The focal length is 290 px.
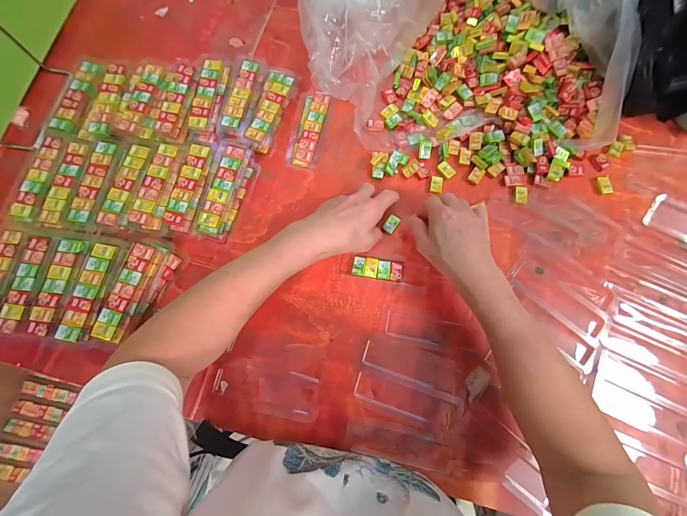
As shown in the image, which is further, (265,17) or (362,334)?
(265,17)

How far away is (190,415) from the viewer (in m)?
0.354

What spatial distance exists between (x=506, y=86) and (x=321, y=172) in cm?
31.8

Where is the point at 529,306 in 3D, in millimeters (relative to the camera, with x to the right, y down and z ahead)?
(249, 64, 388)

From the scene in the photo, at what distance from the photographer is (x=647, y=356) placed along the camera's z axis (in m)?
0.372

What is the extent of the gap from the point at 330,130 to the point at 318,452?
43.1 cm

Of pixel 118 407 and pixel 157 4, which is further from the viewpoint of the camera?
pixel 157 4

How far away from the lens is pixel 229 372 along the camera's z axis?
14.43 inches

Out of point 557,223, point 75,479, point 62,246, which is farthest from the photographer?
point 557,223

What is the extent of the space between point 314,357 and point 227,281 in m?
0.159

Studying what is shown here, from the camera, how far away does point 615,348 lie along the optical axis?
379 millimetres

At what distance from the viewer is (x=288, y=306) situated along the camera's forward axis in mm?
386

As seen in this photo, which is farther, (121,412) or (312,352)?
(312,352)

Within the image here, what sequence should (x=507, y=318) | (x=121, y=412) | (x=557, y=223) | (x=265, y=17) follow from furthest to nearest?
(x=265, y=17) → (x=557, y=223) → (x=507, y=318) → (x=121, y=412)

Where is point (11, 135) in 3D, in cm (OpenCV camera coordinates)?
(-51.3, -18.9, 44.9)

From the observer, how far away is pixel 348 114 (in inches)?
18.05

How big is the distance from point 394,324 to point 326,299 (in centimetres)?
9.5

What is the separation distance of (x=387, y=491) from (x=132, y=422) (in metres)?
0.236

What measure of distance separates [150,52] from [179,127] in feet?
0.589

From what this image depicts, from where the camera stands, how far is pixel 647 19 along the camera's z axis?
1.195 ft

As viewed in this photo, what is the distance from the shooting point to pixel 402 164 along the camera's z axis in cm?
43.7

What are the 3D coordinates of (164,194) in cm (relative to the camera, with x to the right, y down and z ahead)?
(-24.5, -8.7, 39.6)

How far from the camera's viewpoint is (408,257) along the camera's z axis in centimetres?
40.9
